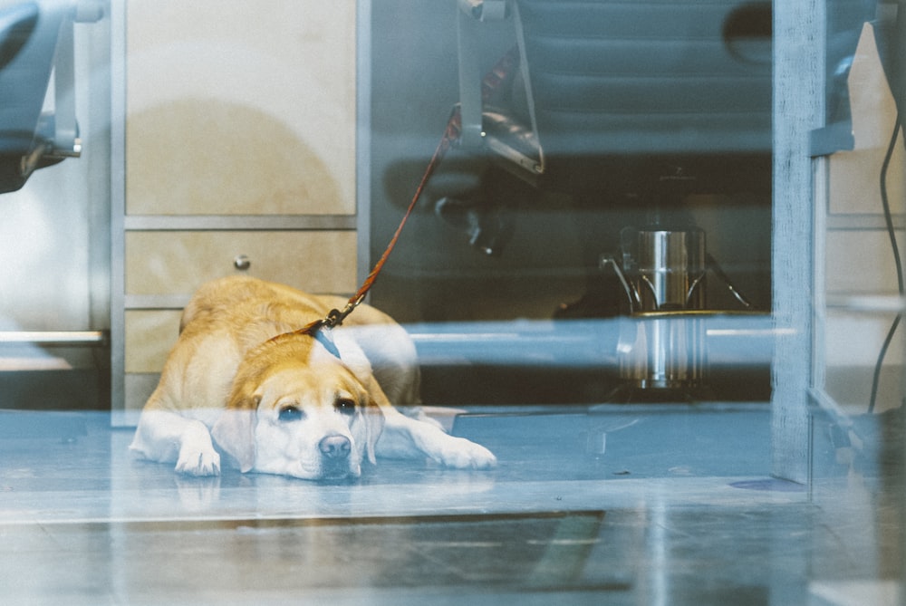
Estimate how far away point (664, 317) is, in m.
4.376
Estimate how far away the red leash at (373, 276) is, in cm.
427.5
